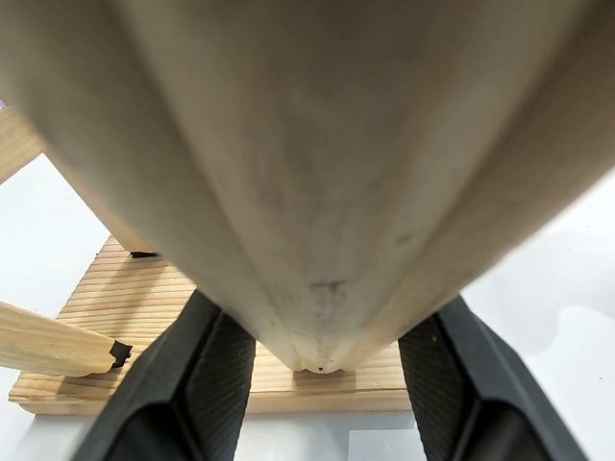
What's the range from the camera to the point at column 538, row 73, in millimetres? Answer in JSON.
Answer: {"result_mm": 30}
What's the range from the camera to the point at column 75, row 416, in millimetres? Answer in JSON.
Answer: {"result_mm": 156}
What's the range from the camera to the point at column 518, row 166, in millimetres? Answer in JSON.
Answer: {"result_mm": 36}
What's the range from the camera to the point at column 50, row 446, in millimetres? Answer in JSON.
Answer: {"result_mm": 153}
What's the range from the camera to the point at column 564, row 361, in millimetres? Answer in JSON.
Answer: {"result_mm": 160}
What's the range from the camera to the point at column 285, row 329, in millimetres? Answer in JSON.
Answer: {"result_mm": 70}
